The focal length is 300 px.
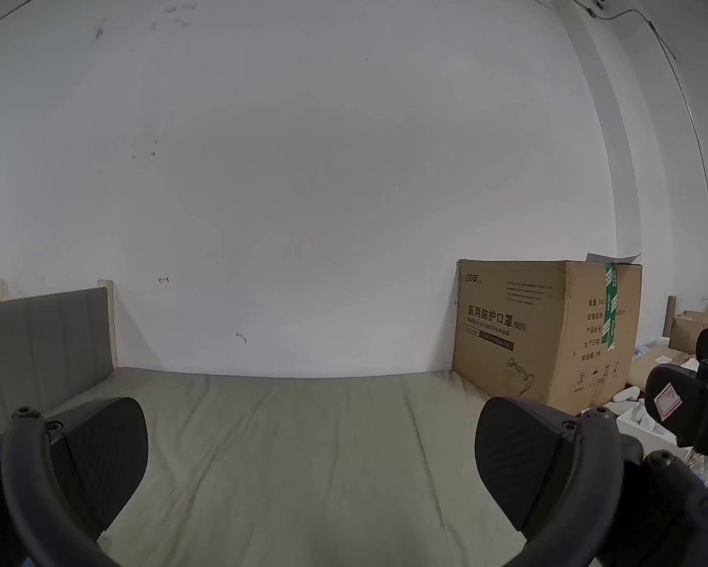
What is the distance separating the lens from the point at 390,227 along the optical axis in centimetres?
121.6

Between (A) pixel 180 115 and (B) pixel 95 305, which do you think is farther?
(A) pixel 180 115

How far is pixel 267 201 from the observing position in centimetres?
110.4

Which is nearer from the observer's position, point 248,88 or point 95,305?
point 95,305

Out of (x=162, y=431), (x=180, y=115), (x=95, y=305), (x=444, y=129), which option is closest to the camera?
(x=162, y=431)

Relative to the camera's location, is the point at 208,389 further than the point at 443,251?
No

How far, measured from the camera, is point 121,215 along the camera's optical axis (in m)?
0.97

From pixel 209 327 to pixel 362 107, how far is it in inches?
45.34

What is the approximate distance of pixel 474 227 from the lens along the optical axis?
130.2 cm

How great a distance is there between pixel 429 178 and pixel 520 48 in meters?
1.32

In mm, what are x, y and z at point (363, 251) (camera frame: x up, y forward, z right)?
(129, 1198, 38)

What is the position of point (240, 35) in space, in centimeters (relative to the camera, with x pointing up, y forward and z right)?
(119.9, 101.2, -50.3)

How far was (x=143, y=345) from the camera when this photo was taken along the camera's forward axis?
1.03 meters

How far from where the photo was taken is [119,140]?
93.2 cm

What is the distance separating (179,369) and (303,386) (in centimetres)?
53.7

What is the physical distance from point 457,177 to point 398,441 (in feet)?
3.64

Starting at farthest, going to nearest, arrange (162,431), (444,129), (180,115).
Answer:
1. (444,129)
2. (180,115)
3. (162,431)

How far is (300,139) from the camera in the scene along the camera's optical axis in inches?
43.89

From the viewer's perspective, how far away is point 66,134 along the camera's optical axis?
0.85 m

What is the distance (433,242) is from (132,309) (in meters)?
1.33

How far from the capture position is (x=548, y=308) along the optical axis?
76.6 cm

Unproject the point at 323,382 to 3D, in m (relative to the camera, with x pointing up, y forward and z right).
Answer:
(-0.391, 1.131, -0.113)

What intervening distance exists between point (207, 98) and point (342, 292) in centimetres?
104.0
